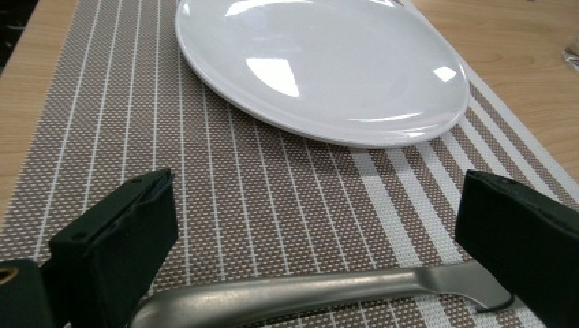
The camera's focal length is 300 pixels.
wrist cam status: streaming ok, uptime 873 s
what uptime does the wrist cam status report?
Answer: The wrist cam reports an uptime of 873 s.
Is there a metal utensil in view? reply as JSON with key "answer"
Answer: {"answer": "yes"}
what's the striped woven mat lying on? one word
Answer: Table
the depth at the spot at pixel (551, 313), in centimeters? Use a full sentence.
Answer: The estimated depth of the spot at pixel (551, 313) from the camera is 6.5 centimetres.
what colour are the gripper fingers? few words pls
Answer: Black
